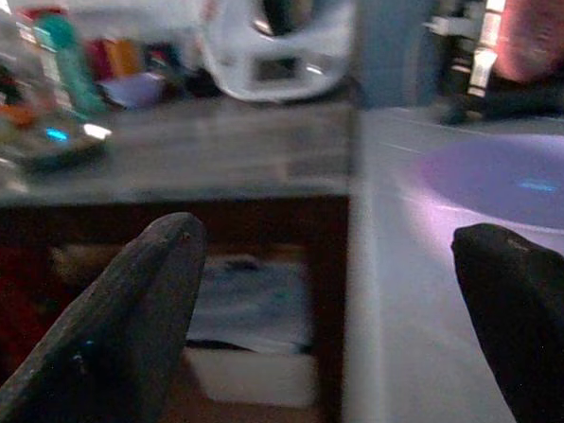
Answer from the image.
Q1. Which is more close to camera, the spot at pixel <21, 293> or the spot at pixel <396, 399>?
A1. spot at pixel <396, 399>

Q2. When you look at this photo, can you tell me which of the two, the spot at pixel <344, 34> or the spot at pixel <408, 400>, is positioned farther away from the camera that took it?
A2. spot at pixel <344, 34>

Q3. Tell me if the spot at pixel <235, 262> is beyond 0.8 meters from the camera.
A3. Yes

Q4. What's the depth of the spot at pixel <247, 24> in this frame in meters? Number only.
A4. 0.77

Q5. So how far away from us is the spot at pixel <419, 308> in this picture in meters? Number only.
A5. 0.20

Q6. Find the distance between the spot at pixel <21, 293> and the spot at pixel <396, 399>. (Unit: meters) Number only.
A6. 0.89

